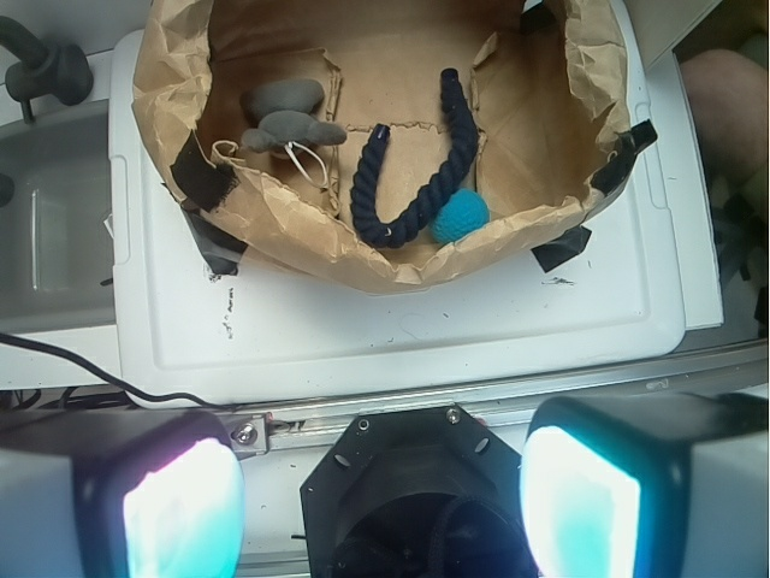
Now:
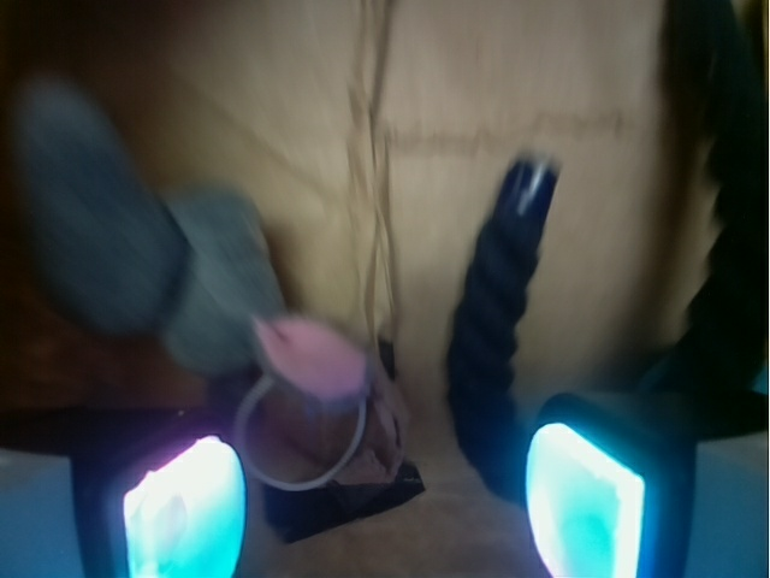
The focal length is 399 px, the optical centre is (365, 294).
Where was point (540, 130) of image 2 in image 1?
[391, 127]
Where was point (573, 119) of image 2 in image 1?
[403, 123]
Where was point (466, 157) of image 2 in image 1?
[365, 135]
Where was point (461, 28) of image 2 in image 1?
[363, 94]
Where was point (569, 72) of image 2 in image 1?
[401, 108]
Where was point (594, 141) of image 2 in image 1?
[411, 131]
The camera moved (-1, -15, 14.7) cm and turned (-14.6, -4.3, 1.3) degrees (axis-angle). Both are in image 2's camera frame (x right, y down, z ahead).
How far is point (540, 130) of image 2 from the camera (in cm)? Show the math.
Same point in image 1: (391, 127)
Lens distortion: small
Corrected for the turn = (391, 127) rotated by (14.6, 4.3, -1.3) degrees = (422, -13)
Disparity in y = -13 - 130 = -143 px
Pixels from centre = -13 - 294 = -307 px
Depth = (focal length * move down - pixels from centre * move ahead) / disparity = (399 * (-15) - (-307) * 14.7) / (-143) = (-5985 - (-4512.9)) / (-143) = -1472.1 / (-143) = 10.3 cm
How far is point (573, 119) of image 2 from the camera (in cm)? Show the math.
Same point in image 1: (403, 123)
Lens distortion: small
Corrected for the turn = (403, 123) rotated by (14.6, 4.3, -1.3) degrees = (437, -20)
Disparity in y = -20 - 119 = -139 px
Pixels from centre = -20 - 294 = -314 px
Depth = (focal length * move down - pixels from centre * move ahead) / disparity = (399 * (-15) - (-314) * 14.7) / (-139) = (-5985 - (-4615.8)) / (-139) = -1369.2 / (-139) = 9.9 cm
